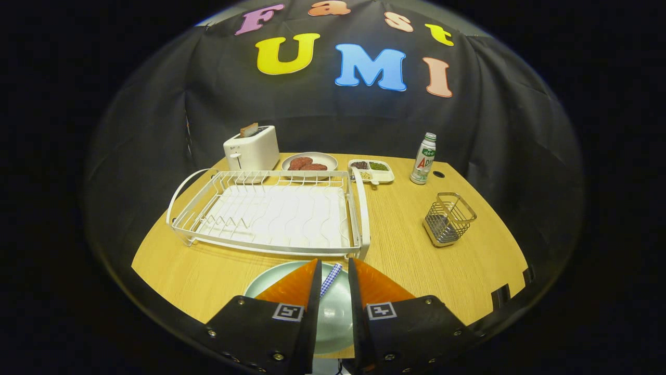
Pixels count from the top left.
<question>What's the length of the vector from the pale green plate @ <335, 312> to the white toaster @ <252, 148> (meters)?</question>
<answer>0.477</answer>
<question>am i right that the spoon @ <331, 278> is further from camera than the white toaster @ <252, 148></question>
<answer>Nope.</answer>
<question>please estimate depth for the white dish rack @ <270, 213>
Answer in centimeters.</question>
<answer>39.2</answer>
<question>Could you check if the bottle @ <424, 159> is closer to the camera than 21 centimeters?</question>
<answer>Nope.</answer>
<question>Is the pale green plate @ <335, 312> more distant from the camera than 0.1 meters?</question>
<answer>Yep.</answer>
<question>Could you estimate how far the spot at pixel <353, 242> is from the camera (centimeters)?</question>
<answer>32.5</answer>
